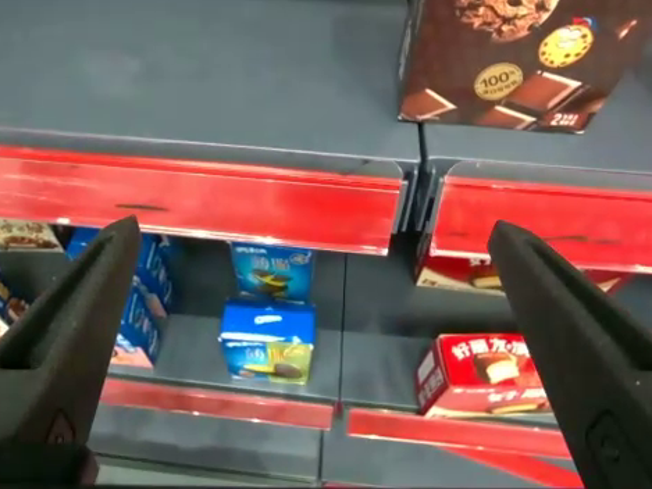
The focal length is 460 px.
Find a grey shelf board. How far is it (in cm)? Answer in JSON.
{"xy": [246, 79], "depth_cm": 23.5}
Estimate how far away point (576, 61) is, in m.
0.181
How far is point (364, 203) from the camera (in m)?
0.209
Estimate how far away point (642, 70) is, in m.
0.235
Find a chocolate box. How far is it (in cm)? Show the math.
Location: (517, 60)
Edge pixels: (402, 65), (630, 65)
Size in pixels = 630 - 402 = 228 px
Real size ~ 8.8 cm
Depth = focal length * real size / size in pixels = 460 * 8.8 / 228 = 17.8 cm
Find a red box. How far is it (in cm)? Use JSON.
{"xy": [477, 379], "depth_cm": 44.5}
